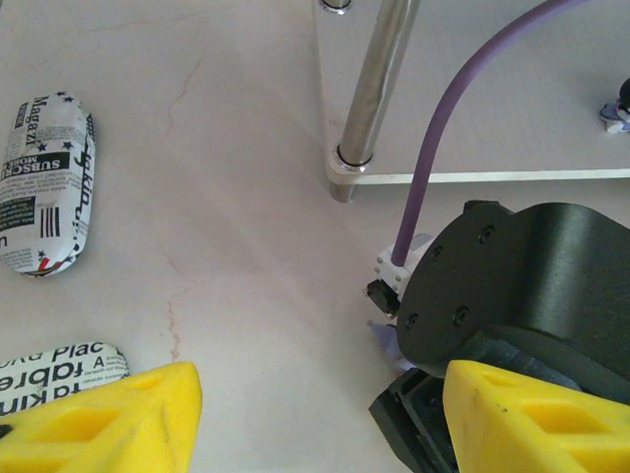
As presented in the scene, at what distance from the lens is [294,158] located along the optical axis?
368 millimetres

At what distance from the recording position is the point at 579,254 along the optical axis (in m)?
0.09

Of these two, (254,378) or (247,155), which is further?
(247,155)

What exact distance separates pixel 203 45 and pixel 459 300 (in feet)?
1.31

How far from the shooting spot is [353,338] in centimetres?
31.6

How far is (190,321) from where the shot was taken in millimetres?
311

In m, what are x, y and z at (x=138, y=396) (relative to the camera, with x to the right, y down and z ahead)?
(-0.033, 0.030, 0.074)

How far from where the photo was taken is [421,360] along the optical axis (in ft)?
0.38

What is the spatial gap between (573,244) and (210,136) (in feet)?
1.09

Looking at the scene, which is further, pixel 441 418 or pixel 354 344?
pixel 354 344

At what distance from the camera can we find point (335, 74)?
0.32 m

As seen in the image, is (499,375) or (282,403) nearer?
(499,375)

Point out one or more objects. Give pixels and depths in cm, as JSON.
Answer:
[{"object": "metal shelf leg", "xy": [376, 85], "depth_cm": 22.8}]

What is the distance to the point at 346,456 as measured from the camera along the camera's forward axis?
28.7 centimetres

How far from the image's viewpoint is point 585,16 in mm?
372

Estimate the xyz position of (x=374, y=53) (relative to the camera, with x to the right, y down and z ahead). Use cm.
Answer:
(3.2, -10.0, 21.4)

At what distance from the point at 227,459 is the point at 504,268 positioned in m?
0.26

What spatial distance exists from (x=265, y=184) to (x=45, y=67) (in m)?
0.25
